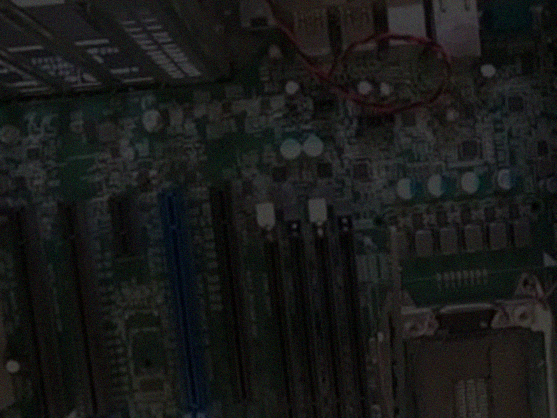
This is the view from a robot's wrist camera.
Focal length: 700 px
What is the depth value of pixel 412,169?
About 11.5 inches.
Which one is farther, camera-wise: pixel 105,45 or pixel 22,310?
Pixel 22,310.
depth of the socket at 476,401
About 11.2 inches.
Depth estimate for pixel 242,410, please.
About 11.6 inches.
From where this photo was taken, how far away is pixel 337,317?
About 11.4 inches.
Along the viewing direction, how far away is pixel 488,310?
About 11.3 inches.
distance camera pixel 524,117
About 11.5 inches.
